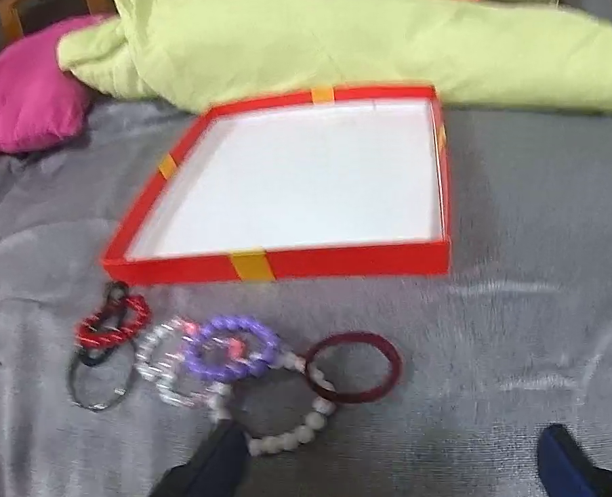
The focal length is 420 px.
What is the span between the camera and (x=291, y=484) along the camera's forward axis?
188 millimetres

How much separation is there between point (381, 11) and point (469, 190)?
0.28 metres

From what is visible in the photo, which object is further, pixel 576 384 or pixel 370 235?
pixel 370 235

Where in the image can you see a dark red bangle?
(354,365)

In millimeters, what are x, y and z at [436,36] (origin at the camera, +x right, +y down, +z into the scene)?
(138, -256, 430)

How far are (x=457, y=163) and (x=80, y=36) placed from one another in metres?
0.61

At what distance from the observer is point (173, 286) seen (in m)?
0.31

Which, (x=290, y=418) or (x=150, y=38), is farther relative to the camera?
(x=150, y=38)

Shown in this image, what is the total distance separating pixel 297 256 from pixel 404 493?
15.9cm

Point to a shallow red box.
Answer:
(313,263)

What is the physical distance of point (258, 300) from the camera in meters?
0.28

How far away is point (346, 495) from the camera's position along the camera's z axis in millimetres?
178

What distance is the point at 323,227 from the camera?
316 millimetres

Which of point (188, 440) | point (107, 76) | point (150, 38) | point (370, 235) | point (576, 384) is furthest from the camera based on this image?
point (107, 76)

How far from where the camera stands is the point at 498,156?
360mm

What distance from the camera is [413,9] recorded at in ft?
1.46

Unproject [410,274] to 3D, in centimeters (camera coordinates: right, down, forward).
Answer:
(6.8, 1.7, 26.7)

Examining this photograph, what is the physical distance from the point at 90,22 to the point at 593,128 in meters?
0.88

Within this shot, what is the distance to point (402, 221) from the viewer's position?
0.997ft
